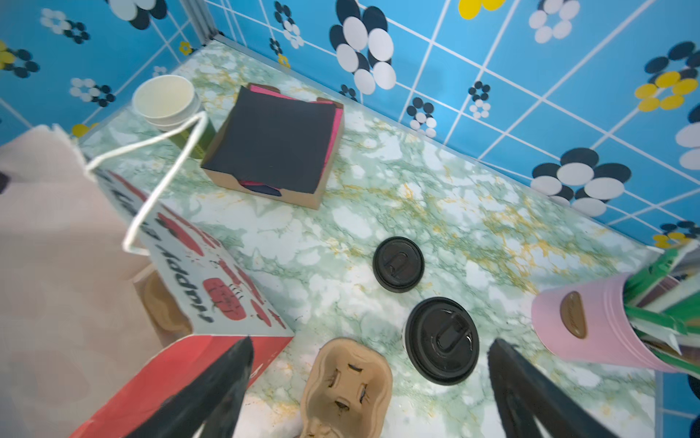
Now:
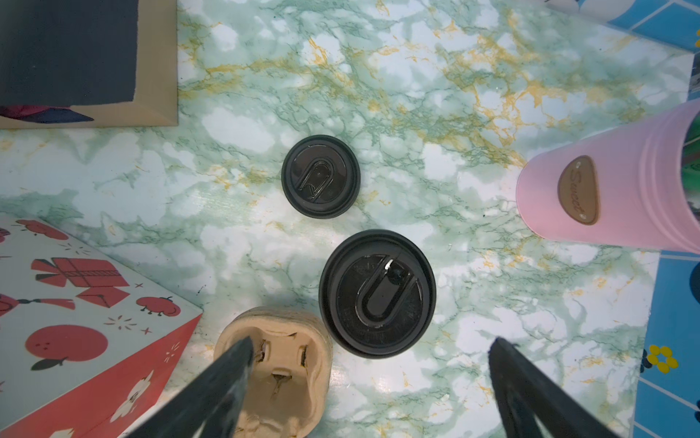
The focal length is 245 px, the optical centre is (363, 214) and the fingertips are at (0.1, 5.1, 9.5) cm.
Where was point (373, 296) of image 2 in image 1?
[443, 335]
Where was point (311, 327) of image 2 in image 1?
[383, 360]
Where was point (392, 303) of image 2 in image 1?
[454, 343]
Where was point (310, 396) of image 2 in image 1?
[371, 419]
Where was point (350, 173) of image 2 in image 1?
[419, 265]
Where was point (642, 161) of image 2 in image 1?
[604, 299]
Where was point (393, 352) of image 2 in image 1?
[451, 378]
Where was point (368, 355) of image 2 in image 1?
[432, 378]
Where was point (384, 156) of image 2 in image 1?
[440, 261]
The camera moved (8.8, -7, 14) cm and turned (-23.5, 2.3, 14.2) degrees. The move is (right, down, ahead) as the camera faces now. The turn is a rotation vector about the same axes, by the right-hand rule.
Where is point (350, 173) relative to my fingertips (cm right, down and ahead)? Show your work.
Same point in image 1: (419, 265)
Lens distortion: small
With the camera's turn undone = (419, 265) rotated by (23.5, -2.3, -14.2) degrees = (407, 150)
Parallax in x = 407 − 350 = 57 px
Pixels from centre = 407 − 363 = 44 px
Depth = (focal length × move right − pixels from centre × move ahead) / parallax = (245 × 8.8 − 44 × 14) / 57 = (2156 − 616) / 57 = 1540 / 57 = 27.0 cm
Right of the camera ≈ -1.4 cm
Down from the camera ≈ -4.3 cm
From the fingertips = (right, down, depth) − fingertips = (-1.4, -4.3, 27.0) − (0.1, 5.1, 9.5) = (-1.5, -9.4, 17.5) cm
Between the fingers? no
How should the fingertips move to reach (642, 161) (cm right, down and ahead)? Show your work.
Same point in image 1: (604, 299)
Lens distortion: small
With the camera's turn undone = (604, 299) rotated by (23.5, -2.3, -14.2) degrees = (585, 138)
Parallax in x = 585 − 642 = -57 px
Pixels from centre = 585 − 363 = 222 px
Depth = (focal length × move right − pixels from centre × move ahead) / parallax = (245 × 8.8 − 222 × 14) / (-57) = (2156 − 3108) / (-57) = -952 / (-57) = 16.7 cm
Right of the camera ≈ 19.1 cm
Down from the camera ≈ -3.3 cm
From the fingertips = (right, down, depth) − fingertips = (19.1, -3.3, 16.7) − (0.1, 5.1, 9.5) = (19.0, -8.4, 7.2) cm
Between the fingers? no
